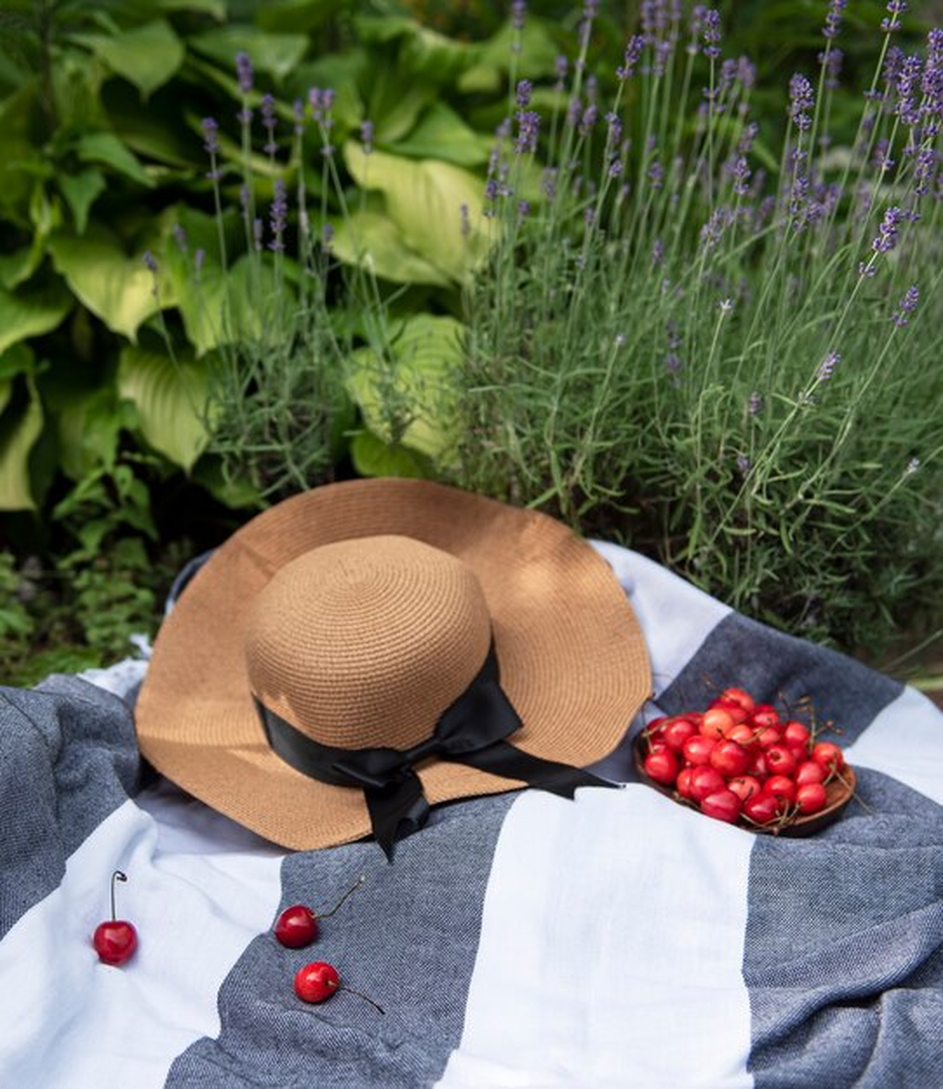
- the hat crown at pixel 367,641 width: 0.2 m
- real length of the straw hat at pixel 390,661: 0.4 m
